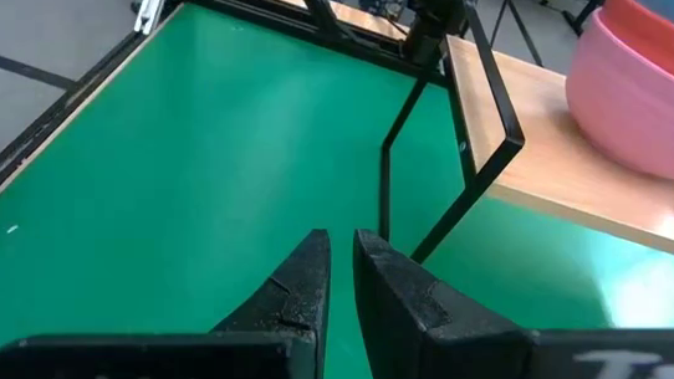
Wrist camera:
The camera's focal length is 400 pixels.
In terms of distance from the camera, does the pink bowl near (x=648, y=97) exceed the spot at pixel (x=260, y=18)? Nope
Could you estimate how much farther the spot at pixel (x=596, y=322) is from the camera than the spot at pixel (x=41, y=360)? 37.0 centimetres
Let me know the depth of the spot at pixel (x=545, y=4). 398.3 centimetres
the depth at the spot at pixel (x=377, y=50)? 60.3 centimetres
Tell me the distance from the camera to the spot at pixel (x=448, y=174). 48.5 centimetres
